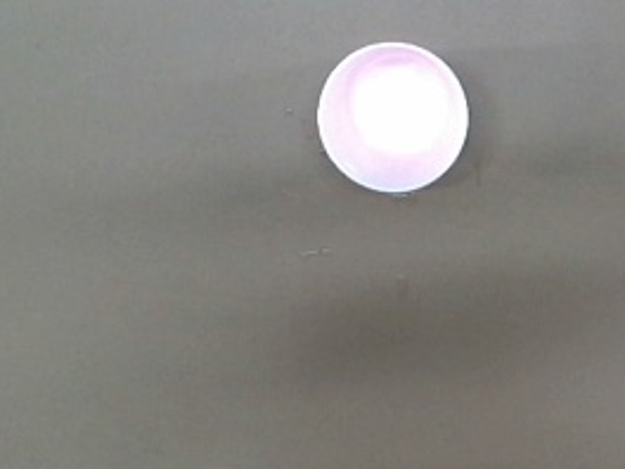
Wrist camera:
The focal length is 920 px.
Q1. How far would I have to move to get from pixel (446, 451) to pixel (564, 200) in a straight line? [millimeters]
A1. 182

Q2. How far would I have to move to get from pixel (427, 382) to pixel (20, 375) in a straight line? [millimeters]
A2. 256

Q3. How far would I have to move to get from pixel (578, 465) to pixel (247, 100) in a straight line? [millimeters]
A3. 315

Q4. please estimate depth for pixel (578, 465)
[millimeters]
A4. 590

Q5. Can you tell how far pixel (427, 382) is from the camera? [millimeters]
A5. 588

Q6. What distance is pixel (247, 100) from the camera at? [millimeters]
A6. 556

